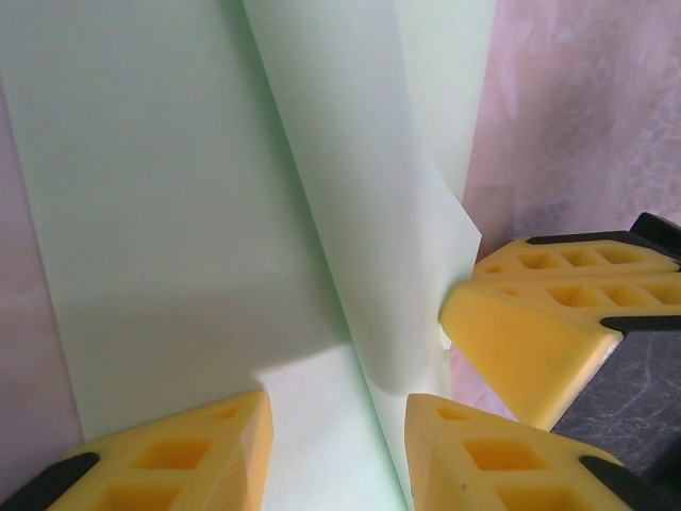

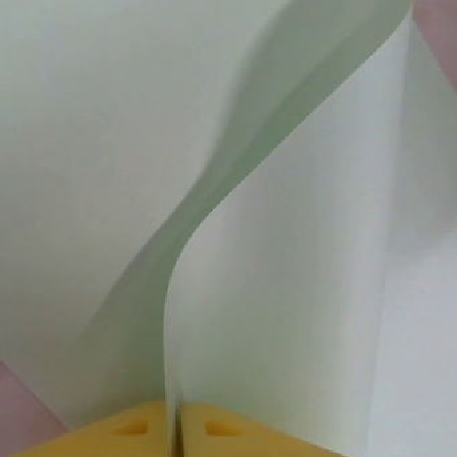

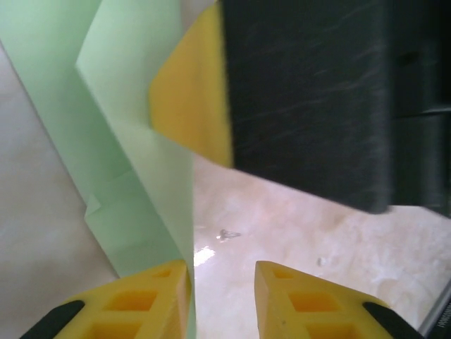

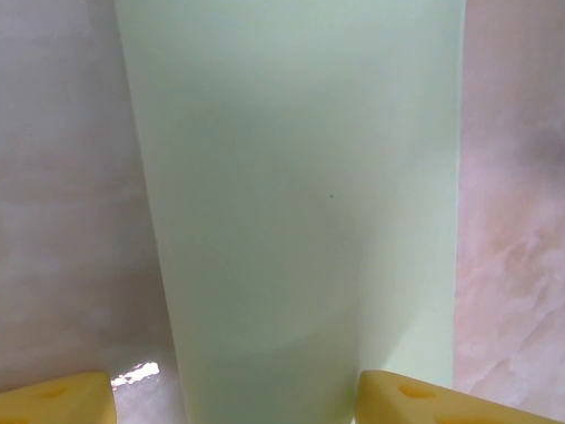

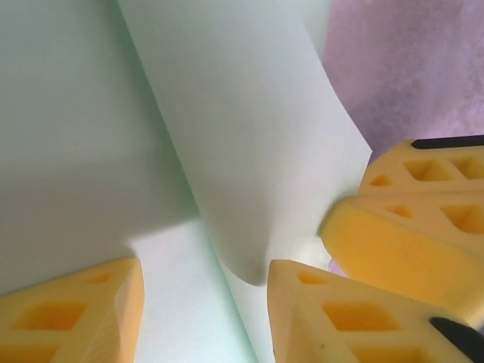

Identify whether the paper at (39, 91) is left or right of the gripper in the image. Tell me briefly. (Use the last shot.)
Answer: Left, no doubt.
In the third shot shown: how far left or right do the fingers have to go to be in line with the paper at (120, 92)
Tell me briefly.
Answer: 0.038 m to the left, roughly.
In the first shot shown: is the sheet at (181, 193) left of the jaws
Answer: Yes
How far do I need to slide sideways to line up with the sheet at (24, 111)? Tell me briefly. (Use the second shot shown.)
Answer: Estimate: 0.024 m to the left.
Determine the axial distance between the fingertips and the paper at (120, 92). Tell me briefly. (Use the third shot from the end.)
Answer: Roughly 0.034 m ahead of the tips.
